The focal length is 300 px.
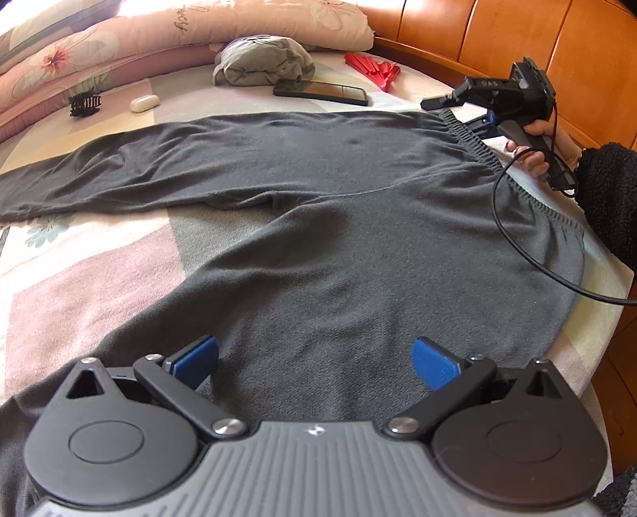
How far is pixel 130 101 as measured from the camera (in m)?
0.441

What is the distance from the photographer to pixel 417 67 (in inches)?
29.17

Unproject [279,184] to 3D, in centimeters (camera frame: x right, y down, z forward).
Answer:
(-3.3, -6.3, 24.9)

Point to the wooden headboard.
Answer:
[479, 34]

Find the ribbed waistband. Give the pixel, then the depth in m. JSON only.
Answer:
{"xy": [472, 138], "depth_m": 0.349}

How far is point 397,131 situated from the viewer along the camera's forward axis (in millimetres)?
363

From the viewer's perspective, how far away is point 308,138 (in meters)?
0.320

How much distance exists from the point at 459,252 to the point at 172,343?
0.214 metres

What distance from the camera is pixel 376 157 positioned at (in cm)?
30.2

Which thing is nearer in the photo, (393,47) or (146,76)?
(146,76)

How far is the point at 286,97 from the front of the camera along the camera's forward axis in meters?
0.440

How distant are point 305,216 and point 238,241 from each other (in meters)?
0.051

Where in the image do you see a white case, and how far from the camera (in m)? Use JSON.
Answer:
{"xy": [145, 102], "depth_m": 0.387}

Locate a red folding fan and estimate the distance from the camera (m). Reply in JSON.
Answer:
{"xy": [373, 70], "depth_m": 0.582}

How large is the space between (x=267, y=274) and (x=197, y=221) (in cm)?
8.3

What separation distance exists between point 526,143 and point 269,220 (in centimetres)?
33.4

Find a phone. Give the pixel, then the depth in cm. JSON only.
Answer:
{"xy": [321, 91], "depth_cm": 45.2}

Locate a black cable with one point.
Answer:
[518,248]

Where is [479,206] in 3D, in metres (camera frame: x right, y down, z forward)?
(0.157, -0.052, 0.260)

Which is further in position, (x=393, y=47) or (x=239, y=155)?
(x=393, y=47)

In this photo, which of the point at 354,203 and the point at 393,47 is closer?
the point at 354,203

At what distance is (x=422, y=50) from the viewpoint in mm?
702

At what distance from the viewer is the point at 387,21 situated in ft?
2.528
